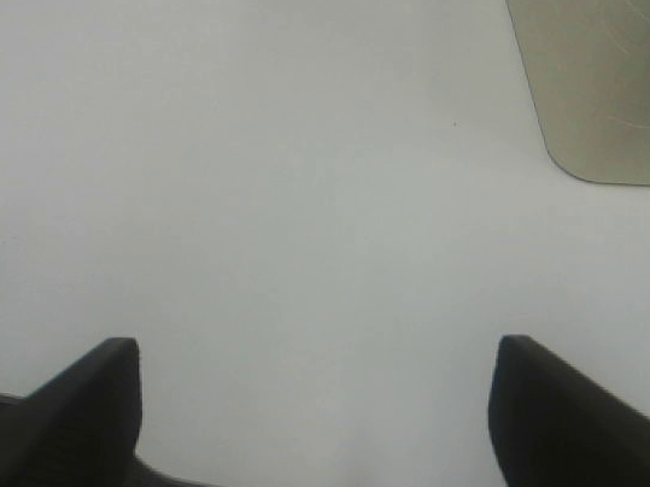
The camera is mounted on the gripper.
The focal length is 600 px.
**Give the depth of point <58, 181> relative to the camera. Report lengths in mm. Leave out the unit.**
392

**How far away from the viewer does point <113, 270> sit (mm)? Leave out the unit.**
363

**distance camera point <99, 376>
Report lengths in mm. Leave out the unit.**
98

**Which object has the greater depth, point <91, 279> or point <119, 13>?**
point <119, 13>

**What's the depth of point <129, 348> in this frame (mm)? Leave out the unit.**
113

